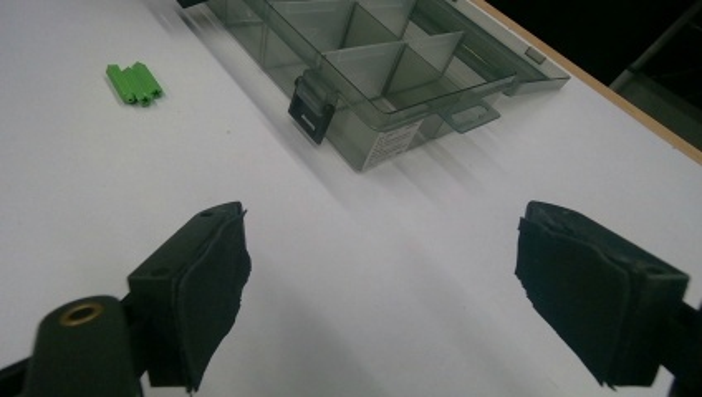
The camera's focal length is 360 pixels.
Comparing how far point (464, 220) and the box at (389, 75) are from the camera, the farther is the box at (389, 75).
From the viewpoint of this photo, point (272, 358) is 5 in away.
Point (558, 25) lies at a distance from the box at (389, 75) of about 74 in.
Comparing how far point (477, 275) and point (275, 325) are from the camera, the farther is point (477, 275).
